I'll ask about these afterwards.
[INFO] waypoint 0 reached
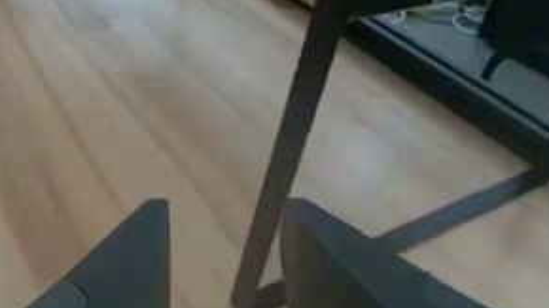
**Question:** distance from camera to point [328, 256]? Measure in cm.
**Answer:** approximately 8.4 cm

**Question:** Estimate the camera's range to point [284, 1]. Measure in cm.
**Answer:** approximately 50.4 cm

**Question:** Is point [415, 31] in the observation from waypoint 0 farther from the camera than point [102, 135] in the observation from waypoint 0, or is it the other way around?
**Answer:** point [415, 31] in the observation from waypoint 0

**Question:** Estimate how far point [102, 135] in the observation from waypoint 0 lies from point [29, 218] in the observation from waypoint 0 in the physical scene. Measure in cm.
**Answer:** approximately 7.2 cm

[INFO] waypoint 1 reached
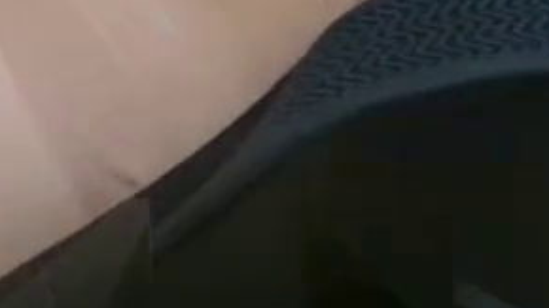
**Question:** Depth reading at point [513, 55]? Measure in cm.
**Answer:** approximately 11.1 cm

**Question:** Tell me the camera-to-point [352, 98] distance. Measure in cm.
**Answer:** approximately 11.3 cm

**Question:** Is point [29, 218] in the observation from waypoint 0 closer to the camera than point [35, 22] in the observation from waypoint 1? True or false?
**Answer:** false

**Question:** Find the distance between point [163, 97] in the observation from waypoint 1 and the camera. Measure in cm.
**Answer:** approximately 15.8 cm

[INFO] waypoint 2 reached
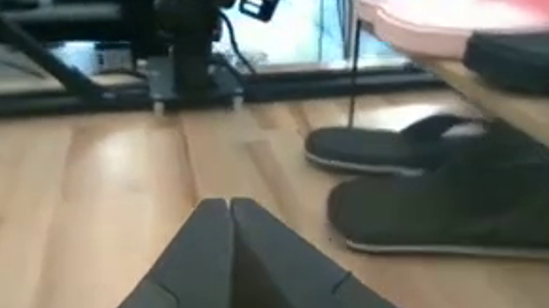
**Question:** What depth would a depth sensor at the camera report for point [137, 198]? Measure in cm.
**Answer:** approximately 58.9 cm

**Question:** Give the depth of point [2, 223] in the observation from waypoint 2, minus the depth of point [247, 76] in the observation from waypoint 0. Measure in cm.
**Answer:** 13.9 cm

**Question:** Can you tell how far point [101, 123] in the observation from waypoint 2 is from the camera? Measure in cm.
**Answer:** approximately 77.2 cm

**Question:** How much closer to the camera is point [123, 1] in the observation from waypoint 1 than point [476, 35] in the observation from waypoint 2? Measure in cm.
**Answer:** 29.8 cm

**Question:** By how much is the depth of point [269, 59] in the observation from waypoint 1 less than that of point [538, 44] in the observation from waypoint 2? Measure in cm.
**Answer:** 27.7 cm

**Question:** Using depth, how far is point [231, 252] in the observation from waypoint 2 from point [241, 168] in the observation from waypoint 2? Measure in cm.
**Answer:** approximately 57.4 cm

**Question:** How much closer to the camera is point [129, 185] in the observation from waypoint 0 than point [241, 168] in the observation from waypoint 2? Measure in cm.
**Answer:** 36.0 cm

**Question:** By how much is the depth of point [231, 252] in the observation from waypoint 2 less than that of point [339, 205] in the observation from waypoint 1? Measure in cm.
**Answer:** 6.4 cm

